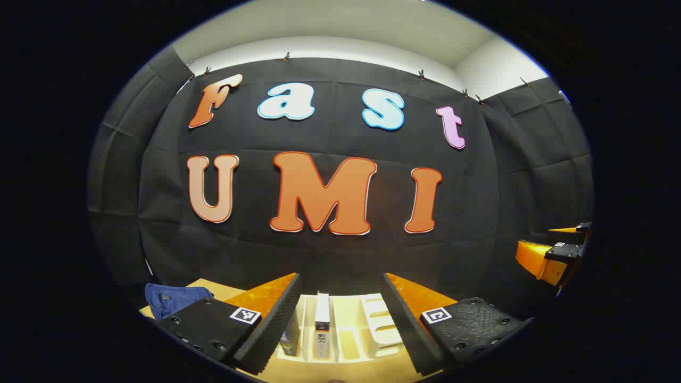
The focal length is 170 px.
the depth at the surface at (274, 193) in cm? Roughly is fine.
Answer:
59 cm
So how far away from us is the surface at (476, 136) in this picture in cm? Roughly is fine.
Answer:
69 cm
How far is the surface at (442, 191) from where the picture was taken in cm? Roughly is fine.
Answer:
70 cm
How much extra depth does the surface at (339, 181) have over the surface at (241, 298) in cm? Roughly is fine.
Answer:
54 cm
